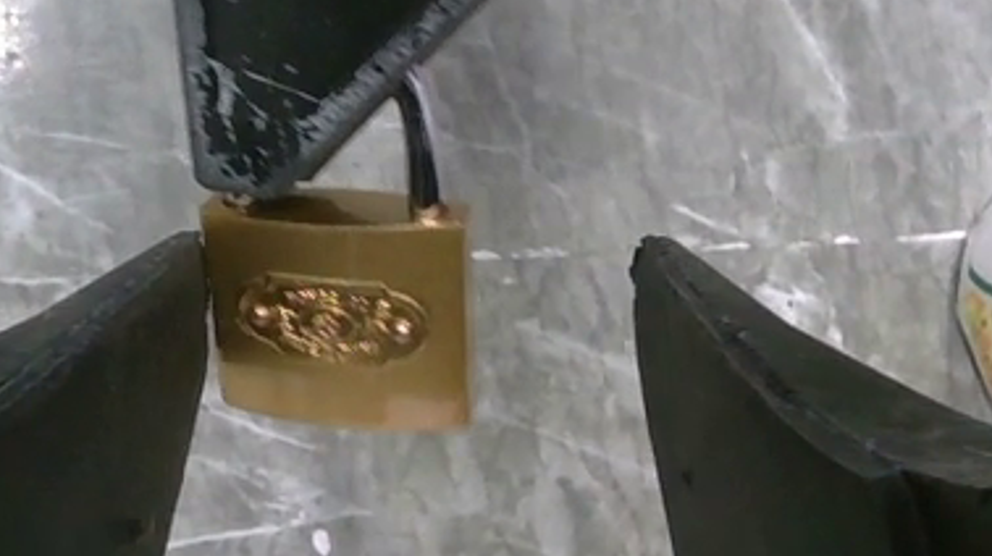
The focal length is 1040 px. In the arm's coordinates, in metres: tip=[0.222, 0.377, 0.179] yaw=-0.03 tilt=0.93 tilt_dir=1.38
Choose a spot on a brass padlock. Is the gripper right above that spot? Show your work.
Brass padlock: pixel (339, 287)
Spot straight below the gripper: (417, 264)
Gap right in the picture ≈ -0.012 m
Gap up in the picture ≈ -0.002 m
Picture right, in the arm's axes = (cos(yaw), sin(yaw)) = (cos(-0.03), sin(-0.03)) = (1.000, -0.030)
Picture up, in the arm's axes = (-sin(yaw), cos(yaw)) = (0.030, 1.000)
Move = gap right × picture right + gap up × picture up = -0.012 × (1.000, -0.030) + (-0.002) × (0.030, 1.000) = (-0.012, -0.002) m
Target = tip + move = (0.222, 0.377) + (-0.012, -0.002) = (0.210, 0.375) m
Distance to move = √((-0.012)² + (-0.002)²) = 0.012 m
Lined up (within 0.02 m)? 0.012 < 0.02, so yes
